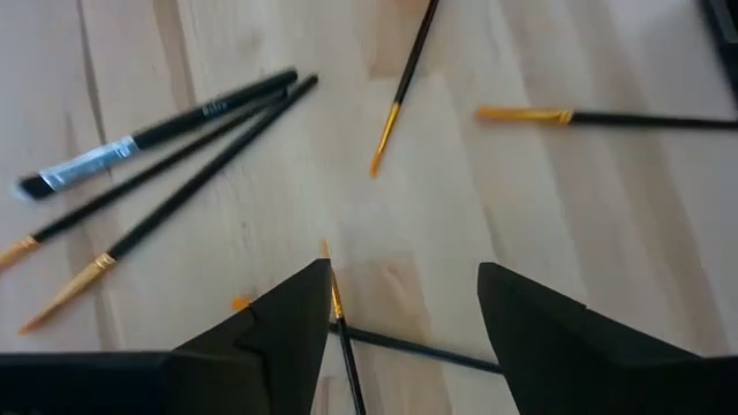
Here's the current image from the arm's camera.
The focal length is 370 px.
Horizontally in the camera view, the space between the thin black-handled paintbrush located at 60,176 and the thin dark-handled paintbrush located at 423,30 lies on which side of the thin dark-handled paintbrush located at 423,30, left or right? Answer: Left.
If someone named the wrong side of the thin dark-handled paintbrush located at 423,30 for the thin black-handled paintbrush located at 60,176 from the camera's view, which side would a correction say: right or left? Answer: Left.
